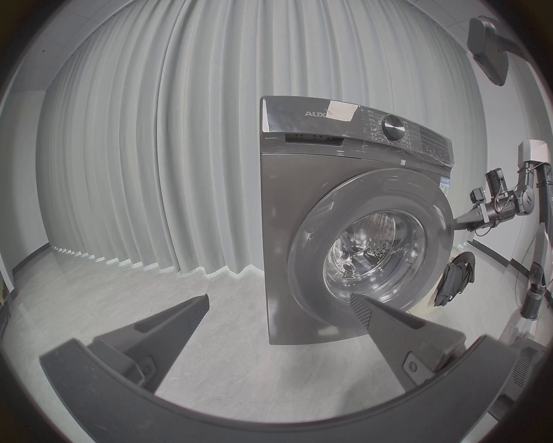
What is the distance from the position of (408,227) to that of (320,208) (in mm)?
298

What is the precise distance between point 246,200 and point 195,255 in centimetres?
56.5

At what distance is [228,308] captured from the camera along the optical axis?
2.372 ft

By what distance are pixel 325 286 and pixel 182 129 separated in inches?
40.23

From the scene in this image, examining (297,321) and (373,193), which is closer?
(373,193)

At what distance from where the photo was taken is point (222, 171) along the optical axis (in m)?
0.775

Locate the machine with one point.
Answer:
(356,231)

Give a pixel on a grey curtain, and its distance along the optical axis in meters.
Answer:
(144, 172), 0.727 meters

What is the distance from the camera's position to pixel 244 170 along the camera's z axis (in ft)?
2.675

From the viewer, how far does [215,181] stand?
0.814 metres

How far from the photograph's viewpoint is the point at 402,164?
0.919 ft

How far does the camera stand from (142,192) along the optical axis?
2.473ft

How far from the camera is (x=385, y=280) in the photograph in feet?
1.337

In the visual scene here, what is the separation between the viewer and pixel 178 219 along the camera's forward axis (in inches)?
33.54

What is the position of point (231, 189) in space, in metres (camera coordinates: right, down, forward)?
(-0.256, -0.180, 0.828)

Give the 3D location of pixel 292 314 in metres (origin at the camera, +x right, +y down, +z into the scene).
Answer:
(0.053, 0.306, 0.440)

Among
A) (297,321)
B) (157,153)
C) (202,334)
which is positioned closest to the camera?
(297,321)

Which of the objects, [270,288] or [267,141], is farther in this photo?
[270,288]

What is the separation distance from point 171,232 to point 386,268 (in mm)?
1131
